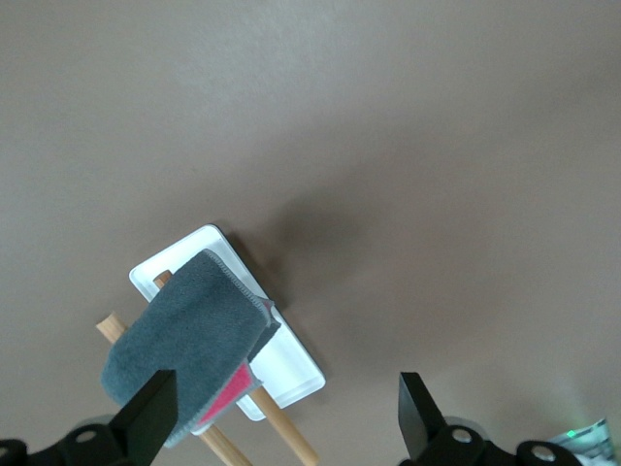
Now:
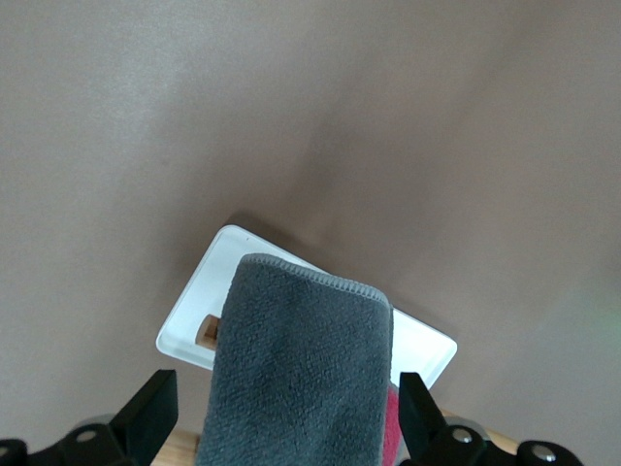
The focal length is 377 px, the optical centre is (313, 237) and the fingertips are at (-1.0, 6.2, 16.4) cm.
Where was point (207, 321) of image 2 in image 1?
[164, 273]
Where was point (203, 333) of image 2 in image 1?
[159, 277]
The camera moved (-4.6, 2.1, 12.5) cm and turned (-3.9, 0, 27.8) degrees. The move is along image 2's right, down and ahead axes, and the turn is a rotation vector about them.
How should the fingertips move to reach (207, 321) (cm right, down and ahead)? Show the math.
In image 1: (164, 273)
Lens distortion: small
Without the rotation = (164, 273) rotated by (3.9, 0, -27.8) degrees = (193, 313)
Parallax in x = 193 - 207 = -14 px
Pixels from centre = 193 - 313 = -120 px
Depth = (focal length × move right - pixels from centre × move ahead) / parallax = (377 × (-4.6) - (-120) × 12.5) / (-14) = (-1734.2 - (-1500)) / (-14) = -234.2 / (-14) = 16.7 cm
Right of the camera = (x - centre x) × depth / focal length = (207 - 313) × 16.7 / 377 = -4.7 cm
Down from the camera = (y - centre y) × depth / focal length = (321 - 237) × 16.7 / 377 = 3.7 cm
Offset = (right, down, depth) - fingertips = (-4.7, 3.7, 16.7) - (-1.0, 6.2, 16.4) = (-3.7, -2.5, 0.3) cm
Between the fingers? no
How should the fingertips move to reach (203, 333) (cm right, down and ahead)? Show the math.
In image 1: (159, 277)
Lens distortion: small, but the shift is too small to rely on once the turn is undone
Depth by eye ≈ 16.9 cm
Right of the camera = (x - centre x) × depth / focal length = (203 - 313) × 16.9 / 377 = -4.9 cm
Down from the camera = (y - centre y) × depth / focal length = (333 - 237) × 16.9 / 377 = 4.3 cm
Offset = (right, down, depth) - fingertips = (-4.9, 4.3, 16.9) - (-1.0, 6.2, 16.4) = (-3.9, -1.9, 0.5) cm
Between the fingers? no
